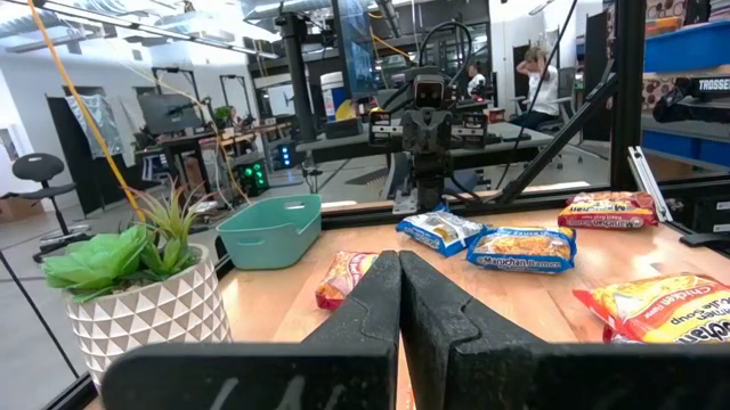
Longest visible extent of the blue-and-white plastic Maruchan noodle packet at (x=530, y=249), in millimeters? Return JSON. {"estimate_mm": 136}
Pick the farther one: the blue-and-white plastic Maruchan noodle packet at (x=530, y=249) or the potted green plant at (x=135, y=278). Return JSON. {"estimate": "blue-and-white plastic Maruchan noodle packet"}
